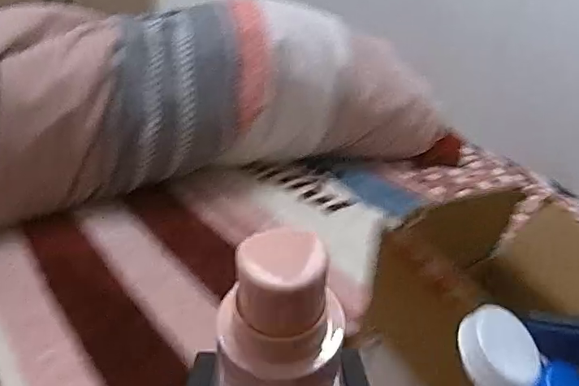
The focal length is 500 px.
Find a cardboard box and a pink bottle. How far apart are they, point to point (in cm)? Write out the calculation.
Cardboard box: at (474, 255), depth ≈ 35.8 cm
Pink bottle: at (280, 329), depth ≈ 8.7 cm
Difference in the image plane ≈ 15.0 cm
Depth difference = 35.8 - 8.7 = 27.1 cm
Straight-line distance = sqrt(difference in the image plane^2 + depth difference^2) = sqrt(15.0^2 + 27.1^2) = 31.0 cm
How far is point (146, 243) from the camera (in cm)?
53.9
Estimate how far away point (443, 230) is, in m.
0.309
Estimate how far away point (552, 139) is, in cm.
185.7
